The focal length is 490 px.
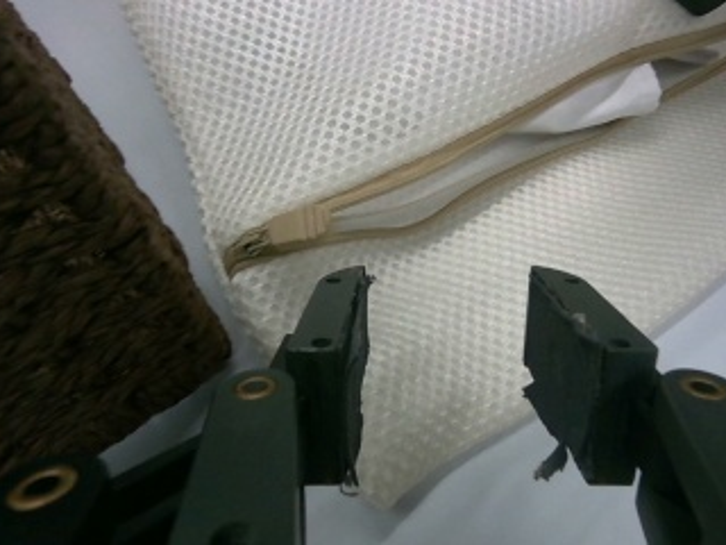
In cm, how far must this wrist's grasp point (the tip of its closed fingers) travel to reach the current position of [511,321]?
3.2

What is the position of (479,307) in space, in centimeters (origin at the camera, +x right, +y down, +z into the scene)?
(3.4, 1.0, 14.0)

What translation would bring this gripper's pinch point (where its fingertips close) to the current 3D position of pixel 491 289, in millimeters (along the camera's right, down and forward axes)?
(18, -3, 31)

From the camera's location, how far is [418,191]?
14.7cm

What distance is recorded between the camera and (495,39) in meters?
0.141

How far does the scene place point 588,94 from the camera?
0.157 m

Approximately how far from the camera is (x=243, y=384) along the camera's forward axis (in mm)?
69

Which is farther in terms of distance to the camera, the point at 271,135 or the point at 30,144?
the point at 271,135

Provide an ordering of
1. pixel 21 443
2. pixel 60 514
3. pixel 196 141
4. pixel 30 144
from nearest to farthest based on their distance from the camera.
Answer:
pixel 60 514 < pixel 30 144 < pixel 21 443 < pixel 196 141

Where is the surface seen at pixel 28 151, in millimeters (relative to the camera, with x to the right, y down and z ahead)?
(-47, -17, 74)

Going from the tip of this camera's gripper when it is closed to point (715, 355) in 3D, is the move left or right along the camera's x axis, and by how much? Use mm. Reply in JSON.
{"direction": "right", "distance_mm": 83}

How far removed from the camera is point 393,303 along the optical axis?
0.140 m

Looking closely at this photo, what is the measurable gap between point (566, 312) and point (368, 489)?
0.225 feet

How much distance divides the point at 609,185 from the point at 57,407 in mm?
174

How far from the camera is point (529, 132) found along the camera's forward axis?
0.523ft

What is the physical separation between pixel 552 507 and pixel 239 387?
0.087 m

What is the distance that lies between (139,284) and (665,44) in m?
0.182

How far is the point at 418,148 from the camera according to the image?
0.459ft

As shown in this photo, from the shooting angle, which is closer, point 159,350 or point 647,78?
point 159,350

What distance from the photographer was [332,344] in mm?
73

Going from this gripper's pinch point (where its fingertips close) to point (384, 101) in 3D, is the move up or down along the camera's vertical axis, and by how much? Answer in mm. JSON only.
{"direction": "up", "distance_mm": 55}

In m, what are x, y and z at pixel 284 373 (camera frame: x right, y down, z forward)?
(-0.011, 0.014, 0.071)

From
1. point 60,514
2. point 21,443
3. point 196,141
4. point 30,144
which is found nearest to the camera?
point 60,514

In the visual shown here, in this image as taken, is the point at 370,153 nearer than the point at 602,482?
No

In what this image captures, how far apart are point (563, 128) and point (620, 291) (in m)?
0.058

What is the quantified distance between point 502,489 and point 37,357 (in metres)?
0.103

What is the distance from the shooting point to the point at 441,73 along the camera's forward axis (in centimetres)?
14.0
